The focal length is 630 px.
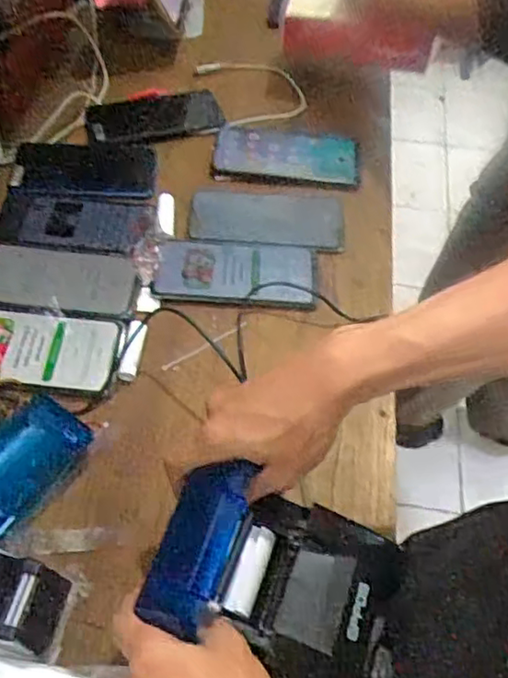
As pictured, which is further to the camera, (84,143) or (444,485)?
(444,485)

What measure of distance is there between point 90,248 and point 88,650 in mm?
373

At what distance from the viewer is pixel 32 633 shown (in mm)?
437

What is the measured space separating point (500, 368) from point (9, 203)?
1.721ft

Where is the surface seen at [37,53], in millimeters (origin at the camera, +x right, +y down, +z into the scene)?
(-309, -407, 885)

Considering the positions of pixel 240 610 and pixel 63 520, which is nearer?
pixel 240 610

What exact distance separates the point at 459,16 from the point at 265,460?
24.53 inches

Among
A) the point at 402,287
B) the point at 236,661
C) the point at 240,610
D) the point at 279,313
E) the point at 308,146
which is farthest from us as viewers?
the point at 402,287

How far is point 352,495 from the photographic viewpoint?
1.739 feet

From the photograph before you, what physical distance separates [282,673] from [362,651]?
0.168 ft

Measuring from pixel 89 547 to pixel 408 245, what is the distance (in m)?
1.291

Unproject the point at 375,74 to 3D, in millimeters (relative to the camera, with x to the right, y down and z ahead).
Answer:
(152, -330, 794)

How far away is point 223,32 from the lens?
3.215 ft

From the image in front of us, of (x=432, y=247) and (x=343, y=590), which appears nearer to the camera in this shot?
(x=343, y=590)

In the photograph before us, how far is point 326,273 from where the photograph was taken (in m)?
0.650

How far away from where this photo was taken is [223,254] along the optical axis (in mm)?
647

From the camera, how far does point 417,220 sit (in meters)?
1.700

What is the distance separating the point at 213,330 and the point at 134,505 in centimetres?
18.2

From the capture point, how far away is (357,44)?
2.423 feet

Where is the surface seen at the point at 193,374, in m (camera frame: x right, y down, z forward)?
(-0.055, 0.032, 0.574)

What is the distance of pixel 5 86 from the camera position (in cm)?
96.4

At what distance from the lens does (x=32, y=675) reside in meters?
0.415

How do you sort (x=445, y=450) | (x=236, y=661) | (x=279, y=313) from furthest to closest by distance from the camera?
(x=445, y=450)
(x=279, y=313)
(x=236, y=661)
